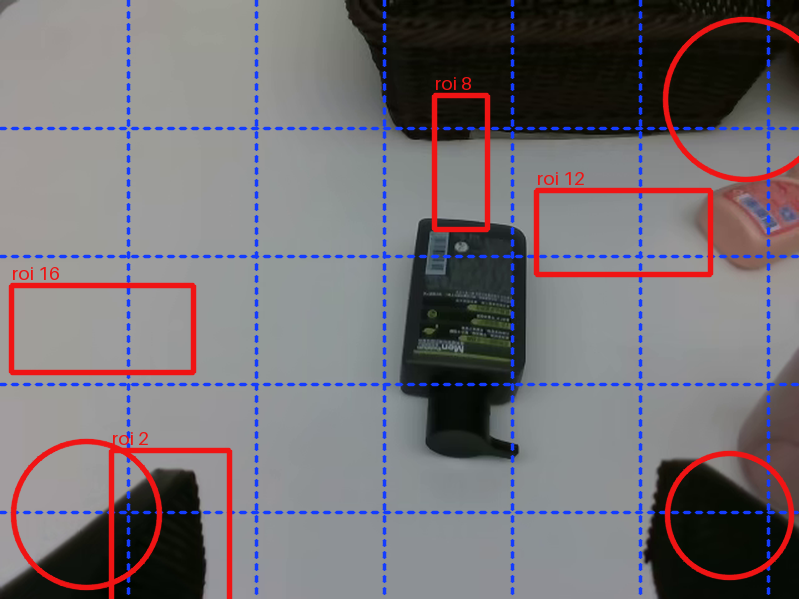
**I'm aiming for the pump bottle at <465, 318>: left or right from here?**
right

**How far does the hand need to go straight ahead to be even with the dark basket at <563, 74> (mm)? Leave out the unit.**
387

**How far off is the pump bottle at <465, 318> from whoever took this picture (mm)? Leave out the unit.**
401

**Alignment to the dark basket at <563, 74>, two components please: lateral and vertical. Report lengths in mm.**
right: 97, then up: 22

